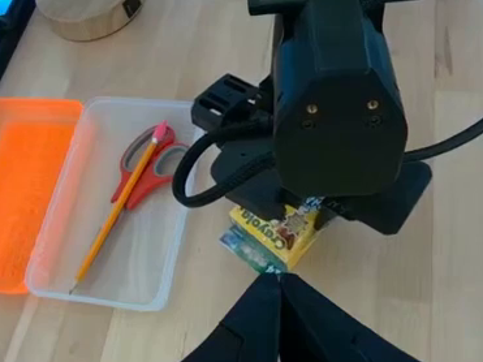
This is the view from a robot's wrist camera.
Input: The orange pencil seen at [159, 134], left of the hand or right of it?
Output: Left.
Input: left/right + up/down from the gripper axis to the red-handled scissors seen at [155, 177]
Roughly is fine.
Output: 10 centimetres to the left; 5 centimetres down.
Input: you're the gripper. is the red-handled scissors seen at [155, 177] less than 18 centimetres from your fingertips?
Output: No.
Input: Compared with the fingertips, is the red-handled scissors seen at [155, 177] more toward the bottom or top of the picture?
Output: Top.
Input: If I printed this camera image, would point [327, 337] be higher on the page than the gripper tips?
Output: No.
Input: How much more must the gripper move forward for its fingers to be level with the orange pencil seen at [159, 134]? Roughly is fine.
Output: 36 centimetres.
